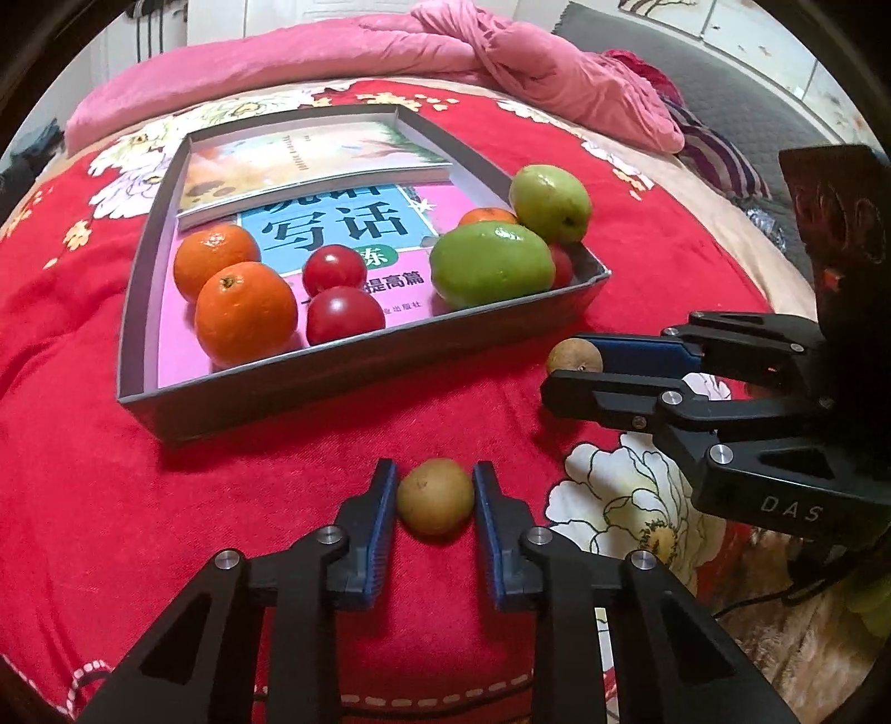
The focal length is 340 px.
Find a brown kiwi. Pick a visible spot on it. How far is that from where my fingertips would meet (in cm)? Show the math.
Where the fingertips would meet: at (438, 471), depth ≈ 13.1 cm
Brown kiwi: at (434, 499), depth ≈ 10.4 cm
Ahead = object depth - fingertip depth = 10.4 - 13.1 = -2.7 cm
Right of the fingertips ≈ -0.1 cm
Down from the fingertips ≈ 0.2 cm
Total distance = √(ahead² + right² + down²) = √((-2.7)² + (-0.1)² + 0.2²) = 2.7 cm
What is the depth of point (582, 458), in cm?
13.8
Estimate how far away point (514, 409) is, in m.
0.14
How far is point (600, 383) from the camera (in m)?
0.11
